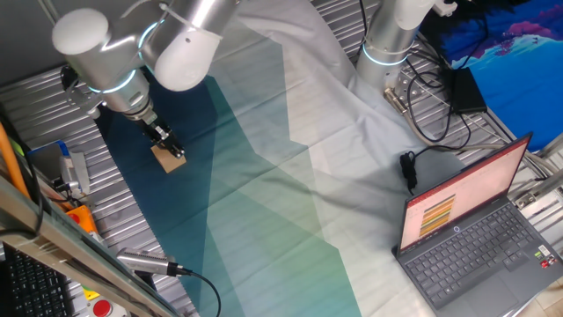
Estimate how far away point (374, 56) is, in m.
1.073
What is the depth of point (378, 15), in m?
0.984
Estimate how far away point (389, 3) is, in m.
0.924
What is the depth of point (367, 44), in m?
1.068
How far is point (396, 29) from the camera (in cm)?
97.2
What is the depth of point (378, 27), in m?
0.998
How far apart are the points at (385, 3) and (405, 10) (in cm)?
5.6
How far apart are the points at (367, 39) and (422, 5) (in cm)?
17.6
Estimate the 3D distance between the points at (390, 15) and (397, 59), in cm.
15.3
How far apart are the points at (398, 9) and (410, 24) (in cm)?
7.2
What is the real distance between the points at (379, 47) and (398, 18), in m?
0.108
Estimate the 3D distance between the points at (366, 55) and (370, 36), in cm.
6.5
